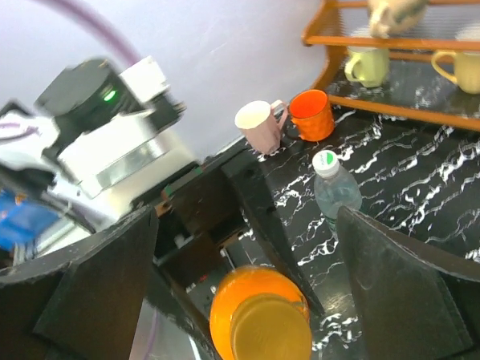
To look directly at the cap seen at (326, 163), should a person facing the camera head-on turn left or right?
1. right
2. left
=> 2
To drag the cap seen at (326, 163) toward the centre of the photo, which way should it be pulled, left or right?
1. left
2. right
=> 1
